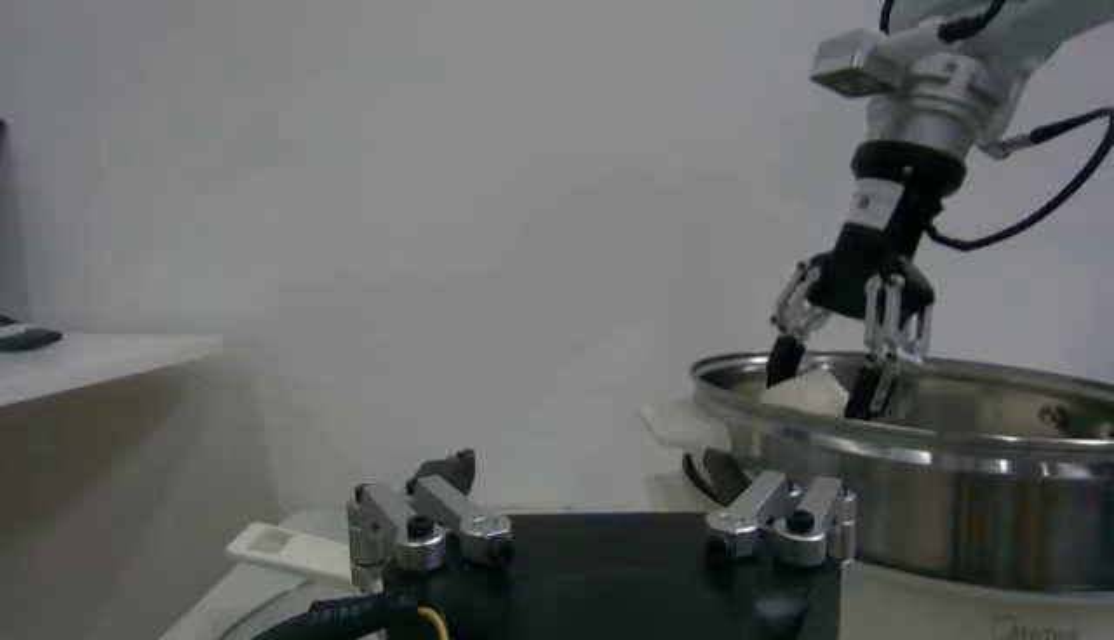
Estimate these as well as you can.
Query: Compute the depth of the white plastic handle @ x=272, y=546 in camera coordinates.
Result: 0.416m
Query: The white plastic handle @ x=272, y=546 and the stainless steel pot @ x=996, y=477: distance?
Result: 0.451m
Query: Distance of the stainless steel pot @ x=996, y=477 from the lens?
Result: 0.262m
